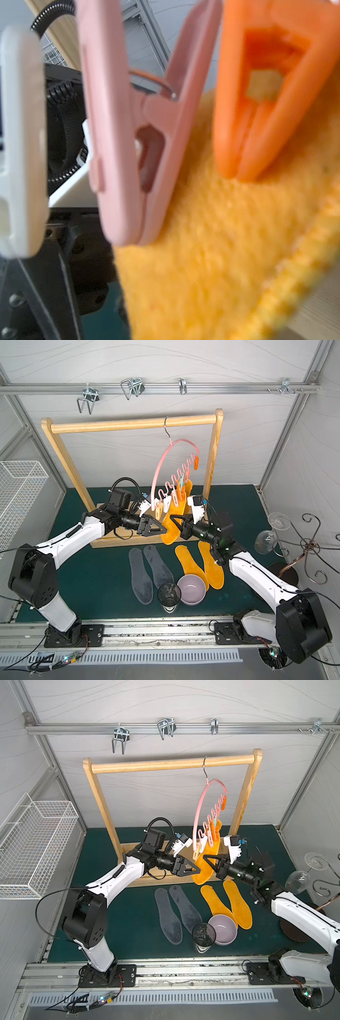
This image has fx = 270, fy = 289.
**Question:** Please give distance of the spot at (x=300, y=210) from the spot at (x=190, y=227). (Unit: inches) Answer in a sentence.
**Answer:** The spot at (x=190, y=227) lies at a distance from the spot at (x=300, y=210) of about 1.1 in.

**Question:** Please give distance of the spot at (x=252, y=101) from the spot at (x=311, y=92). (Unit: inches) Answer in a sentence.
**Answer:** The spot at (x=311, y=92) lies at a distance from the spot at (x=252, y=101) of about 0.4 in.

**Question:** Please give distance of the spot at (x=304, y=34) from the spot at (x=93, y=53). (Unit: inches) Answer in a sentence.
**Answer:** The spot at (x=93, y=53) lies at a distance from the spot at (x=304, y=34) of about 1.7 in.

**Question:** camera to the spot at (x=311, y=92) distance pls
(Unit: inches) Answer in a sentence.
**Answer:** From the lens, the spot at (x=311, y=92) is about 2.2 in away.

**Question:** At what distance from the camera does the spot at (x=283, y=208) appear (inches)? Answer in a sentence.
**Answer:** Along the camera's viewing axis, the spot at (x=283, y=208) is 2.5 in out.

